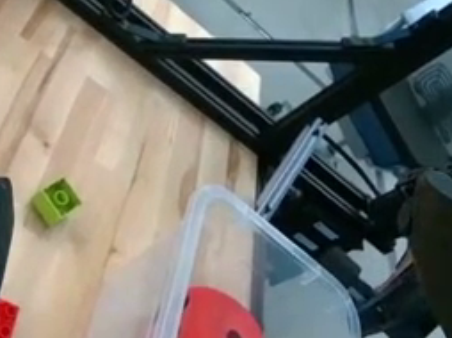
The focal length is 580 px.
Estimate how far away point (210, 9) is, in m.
2.88
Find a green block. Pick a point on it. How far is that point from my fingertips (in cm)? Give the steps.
Where the fingertips would meet: pixel (209, 198), depth ≈ 11.0 cm
Green block: pixel (54, 201), depth ≈ 50.6 cm
Forward = object depth − fingertip depth = 50.6 − 11.0 = 39.6 cm
Right of the fingertips ≈ -10.0 cm
Down from the fingertips ≈ 7.2 cm
Total distance = √(forward² + right² + down²) = √(39.6² + (-10.0)² + 7.2²) = 41.5 cm
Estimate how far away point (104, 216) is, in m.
0.56
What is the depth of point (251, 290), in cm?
50.7
